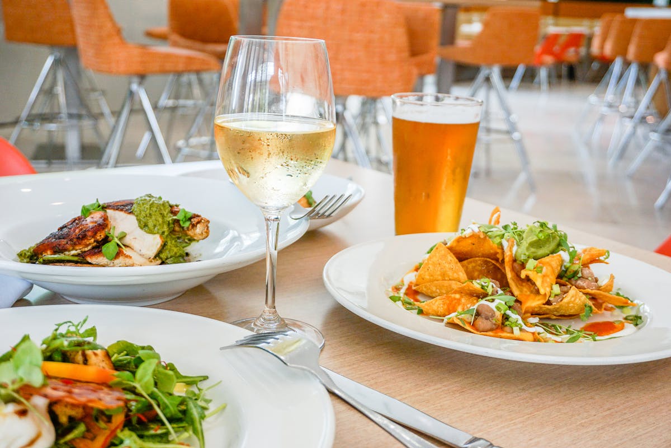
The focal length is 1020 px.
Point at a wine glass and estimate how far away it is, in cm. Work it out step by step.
Position in the image: (275, 138)
Edges: (275, 38), (275, 329)
Apparent span = 329 - 38 = 291 px
Real span: about 20.6 cm
Depth = focal length * real span / apparent span = 1020 * 20.6 / 291 = 72.2 cm
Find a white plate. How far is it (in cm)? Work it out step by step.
Position in the image: (317, 192)
Edges: (183, 174), (360, 201)
Apparent span = sqrt((360 - 183)^2 + (201 - 174)^2) = 179 px
Real span: about 19.4 cm
Depth = focal length * real span / apparent span = 1020 * 19.4 / 179 = 110.5 cm
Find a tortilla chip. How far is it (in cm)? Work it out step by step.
Position in the image: (493, 333)
Edges: (447, 321), (539, 340)
Apparent span = sqrt((539 - 447)^2 + (340 - 321)^2) = 94 px
Real span: about 6.7 cm
Depth = focal length * real span / apparent span = 1020 * 6.7 / 94 = 72.7 cm
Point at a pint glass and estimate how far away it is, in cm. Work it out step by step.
Position in the image: (431, 159)
Edges: (423, 232), (439, 93)
Apparent span = sqrt((439 - 423)^2 + (232 - 93)^2) = 140 px
Real span: about 13.9 cm
Depth = focal length * real span / apparent span = 1020 * 13.9 / 140 = 101.3 cm
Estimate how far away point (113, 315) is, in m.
0.697
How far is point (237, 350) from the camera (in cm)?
66.8
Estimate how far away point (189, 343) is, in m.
0.673
